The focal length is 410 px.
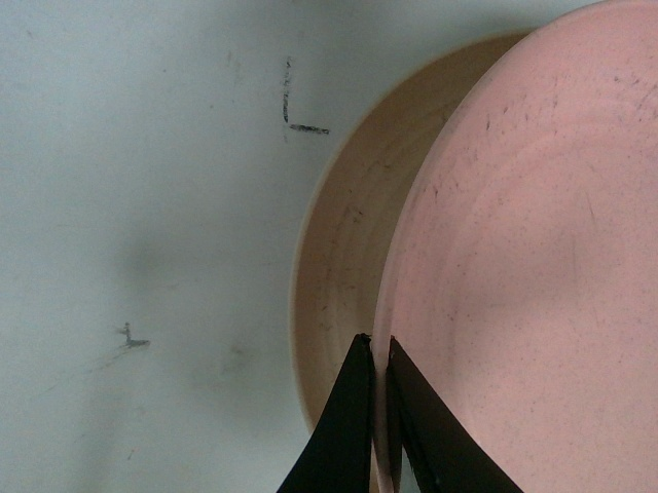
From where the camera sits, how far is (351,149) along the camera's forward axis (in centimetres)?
15.2

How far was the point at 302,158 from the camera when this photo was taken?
0.553 ft

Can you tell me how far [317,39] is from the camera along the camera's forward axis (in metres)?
0.172

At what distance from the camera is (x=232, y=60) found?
0.543 feet

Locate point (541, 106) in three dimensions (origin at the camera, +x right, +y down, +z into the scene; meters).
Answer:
(0.069, -0.048, 0.132)

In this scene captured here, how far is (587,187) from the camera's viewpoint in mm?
142

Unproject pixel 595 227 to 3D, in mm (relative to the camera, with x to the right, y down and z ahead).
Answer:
(93, -9, 141)

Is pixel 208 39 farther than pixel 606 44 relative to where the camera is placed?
Yes

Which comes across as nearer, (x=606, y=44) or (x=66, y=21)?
(x=606, y=44)

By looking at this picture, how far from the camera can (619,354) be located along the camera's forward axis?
0.468ft

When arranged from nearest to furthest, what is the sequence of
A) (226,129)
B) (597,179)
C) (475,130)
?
(475,130), (597,179), (226,129)

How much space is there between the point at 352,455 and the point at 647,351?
0.454 feet

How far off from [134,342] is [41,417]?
4.1cm

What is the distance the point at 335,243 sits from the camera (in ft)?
0.505

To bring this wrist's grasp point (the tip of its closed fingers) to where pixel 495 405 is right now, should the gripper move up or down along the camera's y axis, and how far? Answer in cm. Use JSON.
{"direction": "down", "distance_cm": 2.7}

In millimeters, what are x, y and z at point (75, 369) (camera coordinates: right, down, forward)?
(-93, 43, 150)

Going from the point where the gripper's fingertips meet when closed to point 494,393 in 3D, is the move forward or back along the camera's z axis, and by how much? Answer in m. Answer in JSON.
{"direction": "forward", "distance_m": 0.027}

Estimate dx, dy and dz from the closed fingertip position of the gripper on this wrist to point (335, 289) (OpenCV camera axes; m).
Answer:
(-0.006, -0.008, 0.054)

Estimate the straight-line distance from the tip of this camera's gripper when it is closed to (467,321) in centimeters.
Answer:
4.2

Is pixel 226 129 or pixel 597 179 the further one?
pixel 226 129

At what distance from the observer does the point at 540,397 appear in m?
0.134

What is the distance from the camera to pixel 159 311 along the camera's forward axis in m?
0.156

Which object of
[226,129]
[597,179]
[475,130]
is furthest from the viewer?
[226,129]

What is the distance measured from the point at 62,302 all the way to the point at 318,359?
0.318ft

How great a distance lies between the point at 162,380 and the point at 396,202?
11.3cm

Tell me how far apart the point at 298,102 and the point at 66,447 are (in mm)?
159

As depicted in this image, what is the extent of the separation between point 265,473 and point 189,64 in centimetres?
16.5
